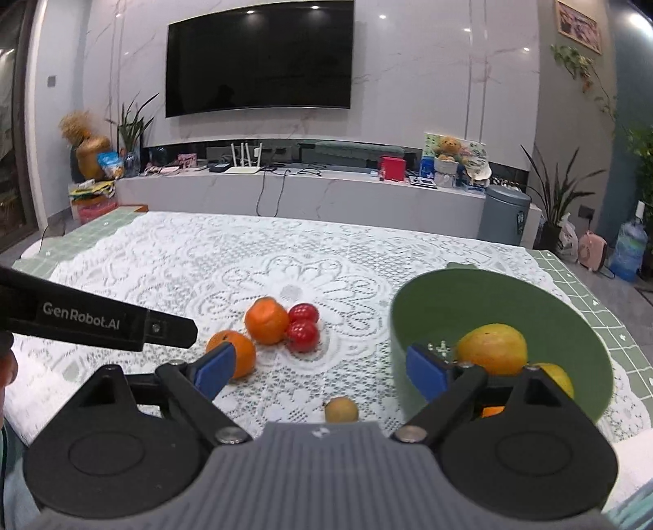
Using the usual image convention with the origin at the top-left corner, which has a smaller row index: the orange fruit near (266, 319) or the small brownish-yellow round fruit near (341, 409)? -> the orange fruit
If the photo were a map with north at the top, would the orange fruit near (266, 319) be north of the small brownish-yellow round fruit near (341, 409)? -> yes
